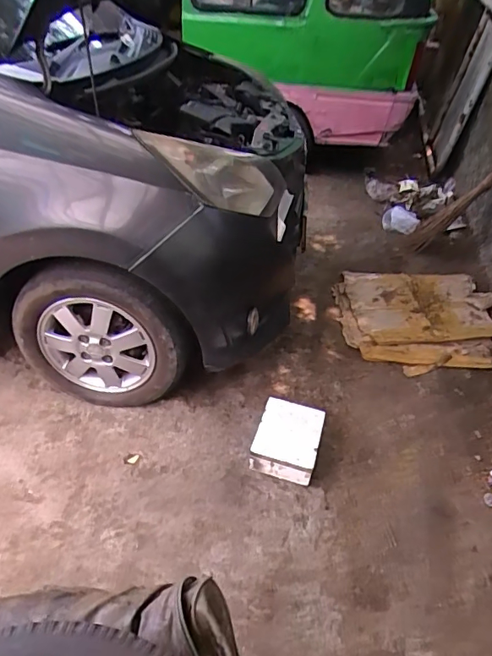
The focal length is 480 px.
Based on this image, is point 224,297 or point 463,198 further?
point 463,198

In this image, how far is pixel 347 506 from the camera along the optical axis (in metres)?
1.419

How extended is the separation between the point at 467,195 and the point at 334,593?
1.981 metres

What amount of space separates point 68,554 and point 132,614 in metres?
0.697

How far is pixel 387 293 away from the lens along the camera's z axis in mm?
2172

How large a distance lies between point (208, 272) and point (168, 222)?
222 mm

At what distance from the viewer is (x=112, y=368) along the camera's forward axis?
5.191ft

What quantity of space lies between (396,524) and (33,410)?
48.32 inches

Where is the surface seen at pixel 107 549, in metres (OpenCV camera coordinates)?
(-0.366, 0.588, 1.274)

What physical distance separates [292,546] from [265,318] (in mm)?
782

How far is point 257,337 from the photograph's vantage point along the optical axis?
1.862m

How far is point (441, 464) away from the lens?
1.543m

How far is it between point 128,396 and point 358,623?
0.967 m

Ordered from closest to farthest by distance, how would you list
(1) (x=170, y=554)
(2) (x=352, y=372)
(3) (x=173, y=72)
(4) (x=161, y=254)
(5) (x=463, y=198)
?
1. (1) (x=170, y=554)
2. (4) (x=161, y=254)
3. (2) (x=352, y=372)
4. (3) (x=173, y=72)
5. (5) (x=463, y=198)

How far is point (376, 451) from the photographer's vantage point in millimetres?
1568

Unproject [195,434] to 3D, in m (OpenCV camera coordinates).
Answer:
(-0.165, 0.350, 1.576)

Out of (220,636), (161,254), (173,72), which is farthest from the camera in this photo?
(173,72)

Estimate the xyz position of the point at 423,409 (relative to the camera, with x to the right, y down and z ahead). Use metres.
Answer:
(0.632, 0.291, 1.717)

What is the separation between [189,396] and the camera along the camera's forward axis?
5.949ft

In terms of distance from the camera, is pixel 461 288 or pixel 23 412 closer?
pixel 23 412

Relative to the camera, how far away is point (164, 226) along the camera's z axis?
1.477 m

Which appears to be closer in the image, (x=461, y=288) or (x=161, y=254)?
(x=161, y=254)

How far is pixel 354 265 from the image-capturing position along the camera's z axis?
8.182ft
